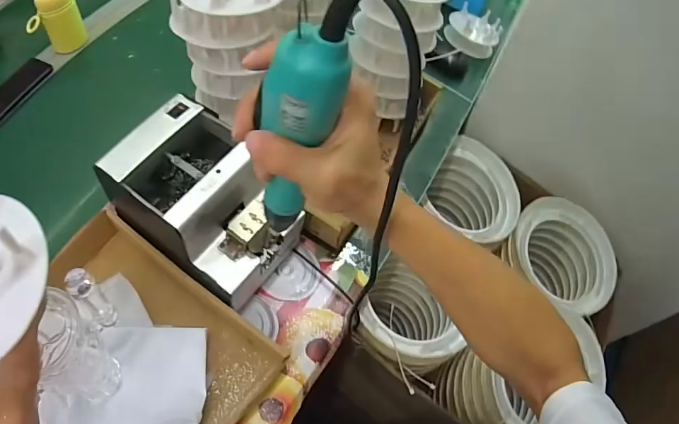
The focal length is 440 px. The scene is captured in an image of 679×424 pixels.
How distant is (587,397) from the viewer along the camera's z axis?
0.845 ft

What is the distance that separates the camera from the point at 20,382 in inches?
7.40

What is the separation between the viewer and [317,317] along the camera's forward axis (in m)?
0.494

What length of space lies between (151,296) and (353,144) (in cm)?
34.3

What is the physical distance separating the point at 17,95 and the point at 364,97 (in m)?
0.666

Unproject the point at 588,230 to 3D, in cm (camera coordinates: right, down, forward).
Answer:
(48.5, 1.4, 74.1)

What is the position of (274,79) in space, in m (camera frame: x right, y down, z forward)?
(-0.030, -0.068, 0.213)

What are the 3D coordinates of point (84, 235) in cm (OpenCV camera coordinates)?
(-28.5, 1.9, 43.0)

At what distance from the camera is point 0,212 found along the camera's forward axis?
0.179 meters

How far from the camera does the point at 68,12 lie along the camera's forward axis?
59.5 centimetres

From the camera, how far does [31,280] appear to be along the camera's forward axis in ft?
0.537

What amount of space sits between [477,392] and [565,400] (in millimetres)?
313

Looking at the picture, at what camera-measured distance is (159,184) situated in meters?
0.433

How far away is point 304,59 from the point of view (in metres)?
0.199

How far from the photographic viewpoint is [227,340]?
45.3cm
